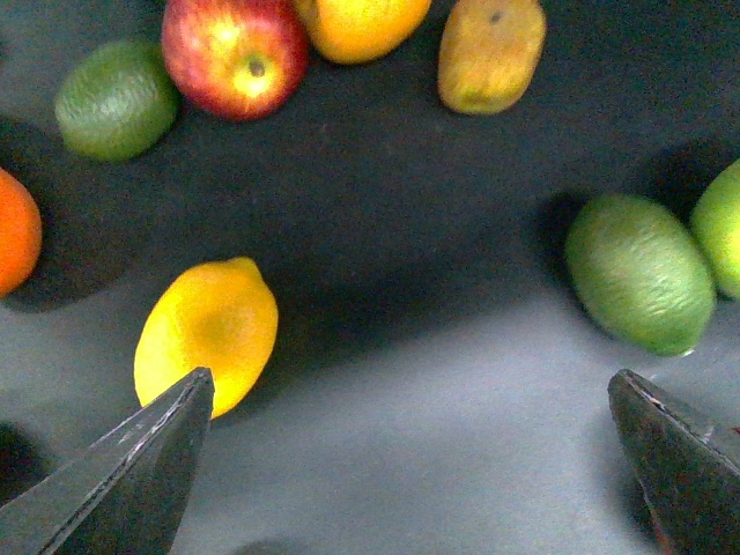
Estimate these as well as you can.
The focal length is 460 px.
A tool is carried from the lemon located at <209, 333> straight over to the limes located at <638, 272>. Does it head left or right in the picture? Right
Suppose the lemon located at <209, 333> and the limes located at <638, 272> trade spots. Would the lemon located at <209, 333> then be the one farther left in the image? No
